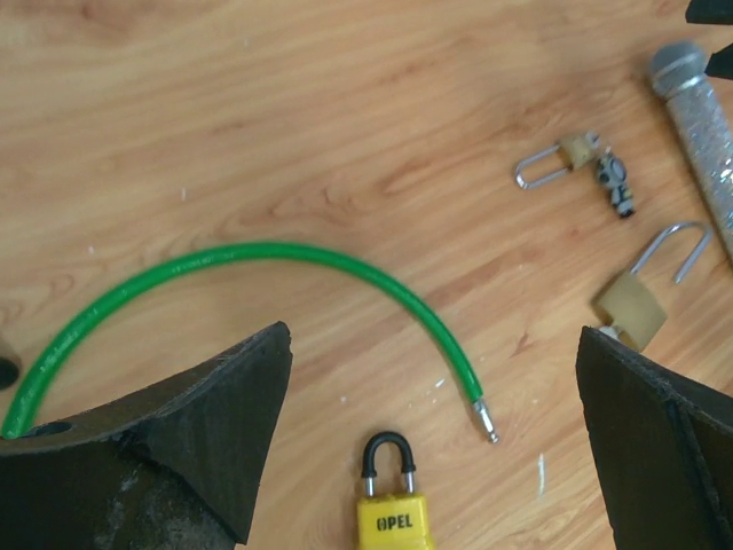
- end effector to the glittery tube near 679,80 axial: 35 cm.
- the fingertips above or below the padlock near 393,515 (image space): Above.
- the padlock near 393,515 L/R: Left.
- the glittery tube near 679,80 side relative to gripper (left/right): Right.
